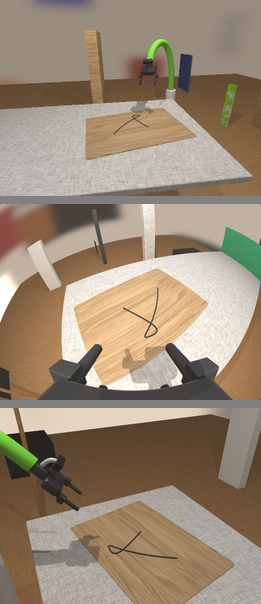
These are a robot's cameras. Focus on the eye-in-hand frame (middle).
- the surface at column 83, row 275 distance from viewpoint: 2101 millimetres
- the surface at column 50, row 318 distance from viewpoint: 1334 millimetres
- the surface at column 39, row 363 distance from viewpoint: 807 millimetres
- the surface at column 71, row 280 distance from viewpoint: 2027 millimetres
- the surface at column 151, row 300 distance from viewpoint: 418 millimetres
- the surface at column 165, row 313 distance from viewpoint: 368 millimetres
